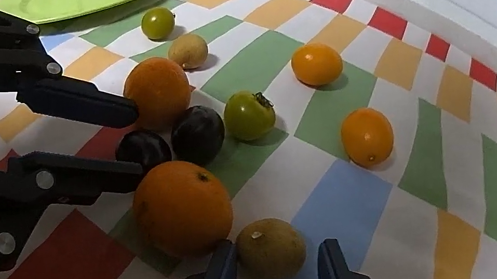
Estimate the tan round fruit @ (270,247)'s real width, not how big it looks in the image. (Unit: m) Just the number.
0.027
